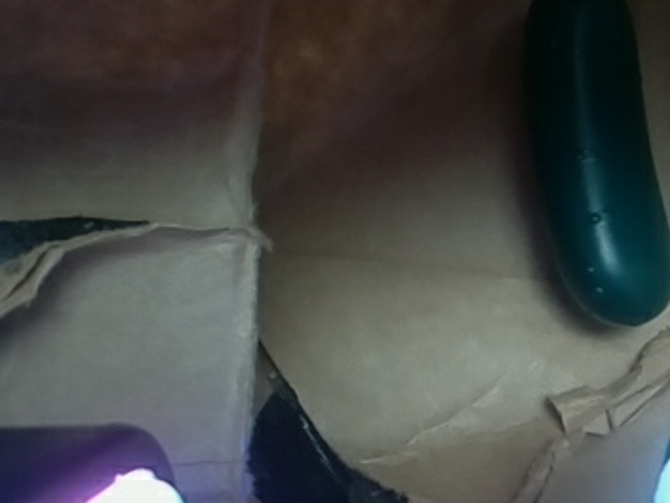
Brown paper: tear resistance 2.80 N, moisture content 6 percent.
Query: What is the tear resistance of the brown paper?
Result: The brown paper's tear resistance is 2.80 N.
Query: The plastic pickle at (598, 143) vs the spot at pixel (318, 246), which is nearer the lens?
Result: The plastic pickle at (598, 143)
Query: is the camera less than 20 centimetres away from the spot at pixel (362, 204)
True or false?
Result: True
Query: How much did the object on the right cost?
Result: The photo can't show that.
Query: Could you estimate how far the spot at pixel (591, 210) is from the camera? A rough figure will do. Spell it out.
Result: Twelve centimetres
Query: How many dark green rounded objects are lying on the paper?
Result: One.
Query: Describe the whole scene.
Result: A dark green, rounded, elongated object lies on creased brown paper at the upper right. The paper is torn in places, with dark material showing through the gaps. A dark shape with a bright pinkish-white glow is at the lower left, and the lighting is dim.
